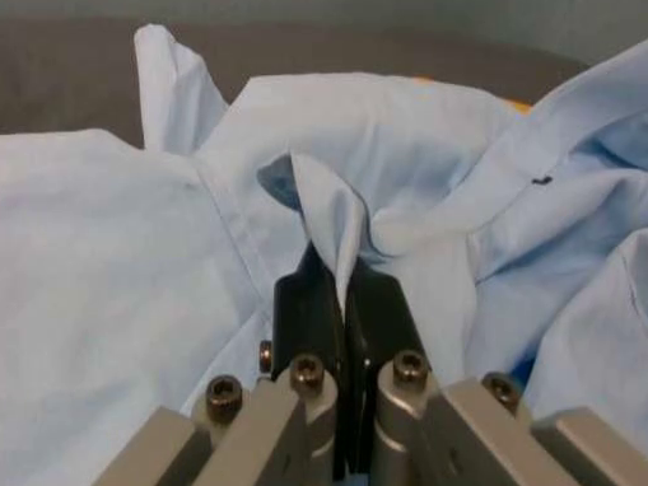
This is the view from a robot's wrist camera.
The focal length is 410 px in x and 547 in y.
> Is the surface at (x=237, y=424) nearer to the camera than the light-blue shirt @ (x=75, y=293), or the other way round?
surface at (x=237, y=424)
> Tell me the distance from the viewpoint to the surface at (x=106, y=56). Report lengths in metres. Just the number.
0.326
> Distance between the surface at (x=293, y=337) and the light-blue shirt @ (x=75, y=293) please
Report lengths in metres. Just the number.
0.097
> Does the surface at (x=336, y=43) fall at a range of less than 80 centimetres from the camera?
Yes
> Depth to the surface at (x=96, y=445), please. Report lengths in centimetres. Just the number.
12.7
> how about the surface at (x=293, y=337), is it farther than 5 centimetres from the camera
Yes
